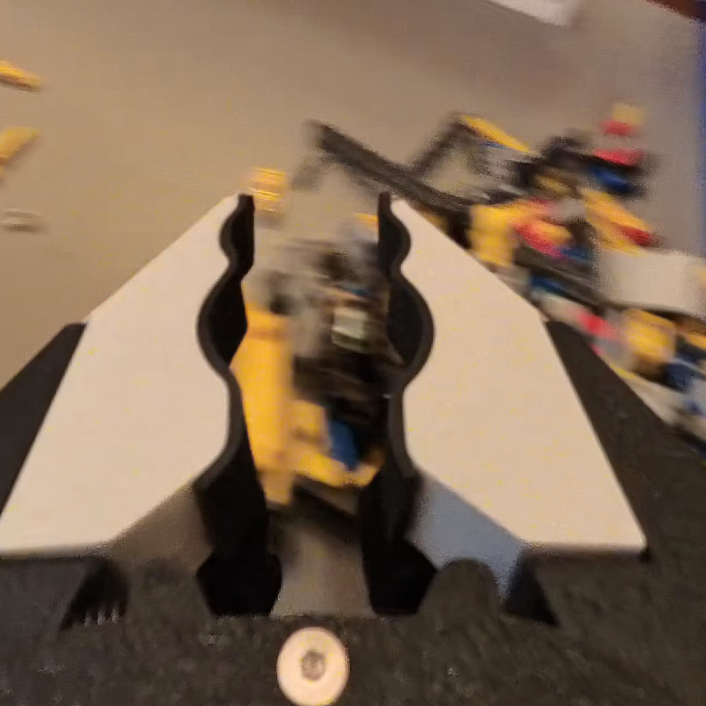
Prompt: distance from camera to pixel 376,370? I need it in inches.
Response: 8 inches

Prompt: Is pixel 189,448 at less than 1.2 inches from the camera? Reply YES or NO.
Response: NO

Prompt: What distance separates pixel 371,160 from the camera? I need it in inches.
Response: 10 inches

